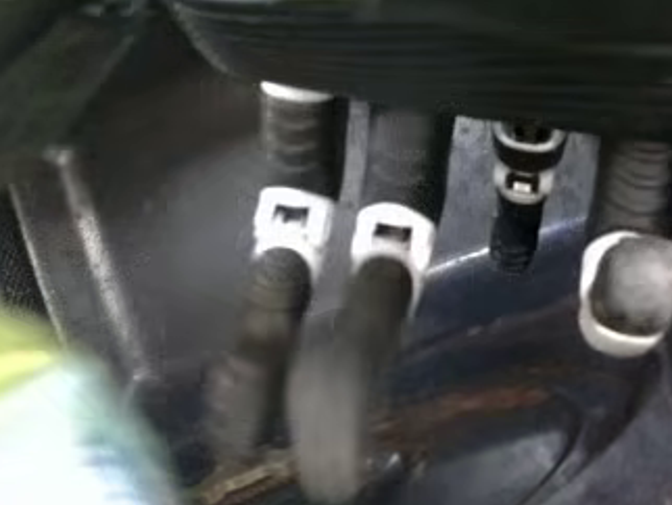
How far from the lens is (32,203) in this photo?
1.210ft

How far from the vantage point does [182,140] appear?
0.357m

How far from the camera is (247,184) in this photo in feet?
1.152

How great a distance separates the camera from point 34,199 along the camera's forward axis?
370 mm

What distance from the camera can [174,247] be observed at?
1.214 feet

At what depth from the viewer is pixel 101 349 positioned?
378 mm

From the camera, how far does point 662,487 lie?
0.092 metres

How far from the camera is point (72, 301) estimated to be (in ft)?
1.224

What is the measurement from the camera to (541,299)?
11.74 inches
